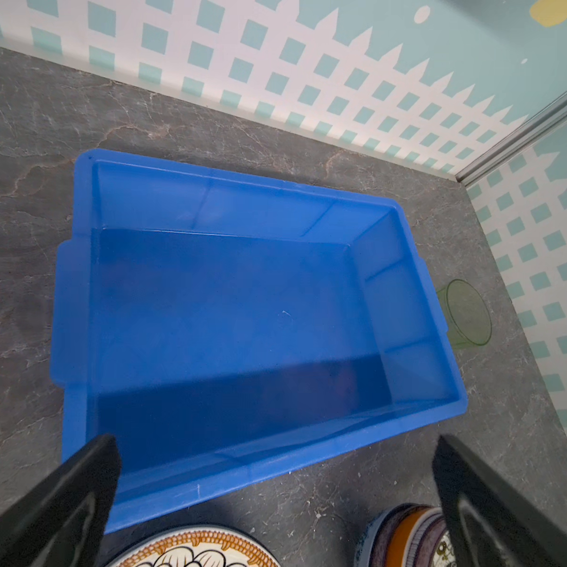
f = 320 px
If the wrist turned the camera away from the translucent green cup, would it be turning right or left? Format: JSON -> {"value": "left"}
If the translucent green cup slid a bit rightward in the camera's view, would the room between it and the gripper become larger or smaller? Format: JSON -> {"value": "larger"}
